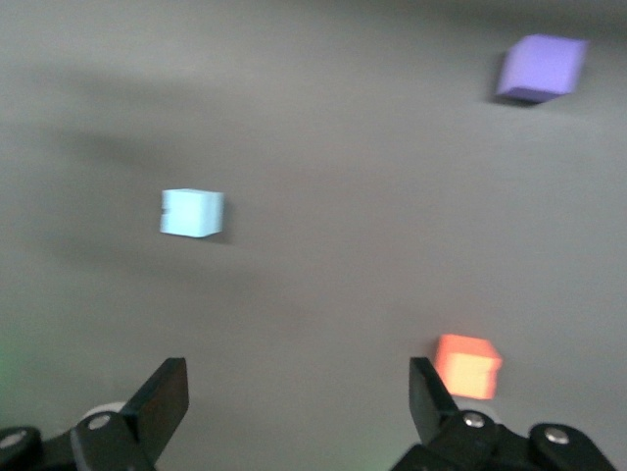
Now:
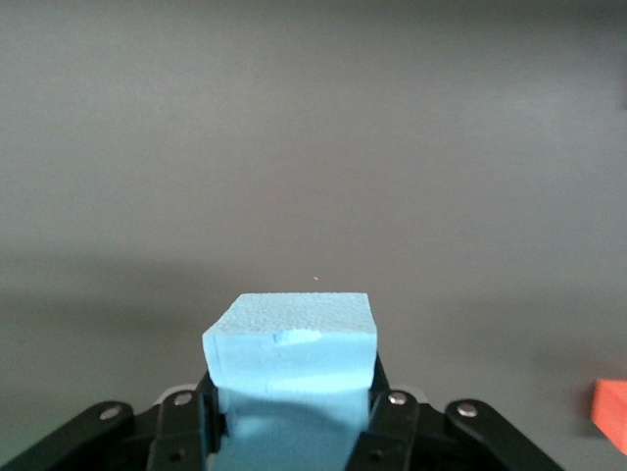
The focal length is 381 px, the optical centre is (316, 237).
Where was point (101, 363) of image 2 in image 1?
[36, 272]
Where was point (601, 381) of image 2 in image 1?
[444, 335]
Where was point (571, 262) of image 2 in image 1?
[426, 228]
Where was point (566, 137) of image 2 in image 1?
[428, 120]
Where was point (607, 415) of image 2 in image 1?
[441, 361]
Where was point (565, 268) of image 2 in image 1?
[421, 233]
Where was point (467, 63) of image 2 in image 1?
[351, 47]
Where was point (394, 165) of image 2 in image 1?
[285, 128]
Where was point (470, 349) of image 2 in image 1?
[337, 295]
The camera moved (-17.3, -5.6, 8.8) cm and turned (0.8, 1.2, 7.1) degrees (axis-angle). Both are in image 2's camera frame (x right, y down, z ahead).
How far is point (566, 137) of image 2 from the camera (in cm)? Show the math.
Same point in image 1: (428, 120)
Lens distortion: small
Corrected for the turn = (428, 120) rotated by (-0.8, -1.2, -7.1) degrees = (404, 114)
Disparity in x = 404 - 566 = -162 px
Pixels from centre = 404 - 316 = 88 px
Depth = (focal length * move right - pixels from centre * move ahead) / disparity = (381 * (-17.3) - 88 * 8.8) / (-162) = (-6591.3 - 774.4) / (-162) = -7365.7 / (-162) = 45.5 cm
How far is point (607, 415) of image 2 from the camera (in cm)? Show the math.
Same point in image 1: (441, 361)
Lens distortion: small
Corrected for the turn = (441, 361) rotated by (-0.8, -1.2, -7.1) degrees = (447, 350)
Disparity in x = 447 - 607 = -160 px
Pixels from centre = 447 - 316 = 131 px
Depth = (focal length * move right - pixels from centre * move ahead) / disparity = (381 * (-17.3) - 131 * 8.8) / (-160) = (-6591.3 - 1152.8) / (-160) = -7744.1 / (-160) = 48.4 cm
